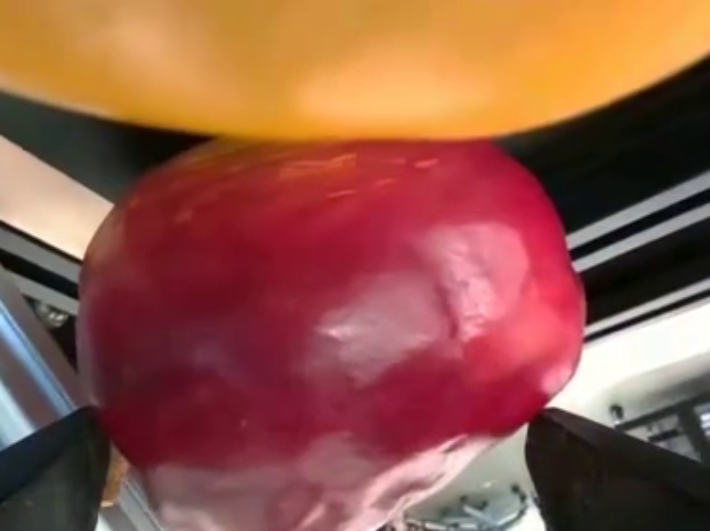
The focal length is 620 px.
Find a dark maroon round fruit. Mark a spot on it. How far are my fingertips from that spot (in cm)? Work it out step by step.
Where the fingertips would meet: at (338, 445), depth: about 10.9 cm
Dark maroon round fruit: at (326, 339), depth: about 7.9 cm
Ahead = object depth - fingertip depth = 7.9 - 10.9 = -3.0 cm
Right of the fingertips: about -0.4 cm
Down from the fingertips: about -1.9 cm
Total distance = sqrt(ahead^2 + right^2 + down^2) = sqrt((-3.0)^2 + (-0.4)^2 + (-1.9)^2) = 3.6 cm
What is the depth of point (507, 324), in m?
0.082
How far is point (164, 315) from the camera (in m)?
0.087
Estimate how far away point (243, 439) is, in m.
0.086
